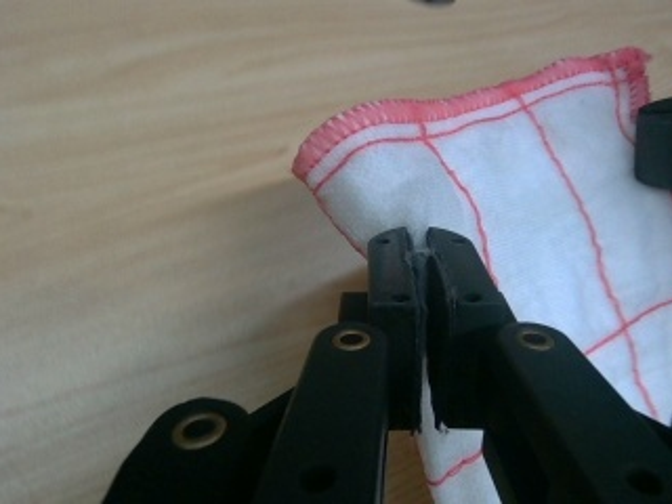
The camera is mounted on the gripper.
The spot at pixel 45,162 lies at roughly 16.8 centimetres from the camera.
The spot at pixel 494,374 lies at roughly 6.9 centimetres from the camera.
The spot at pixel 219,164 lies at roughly 18.2 centimetres from the camera.
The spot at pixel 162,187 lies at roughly 17.2 centimetres from the camera.
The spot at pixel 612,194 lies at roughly 13.9 centimetres from the camera.
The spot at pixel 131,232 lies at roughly 16.1 centimetres from the camera.
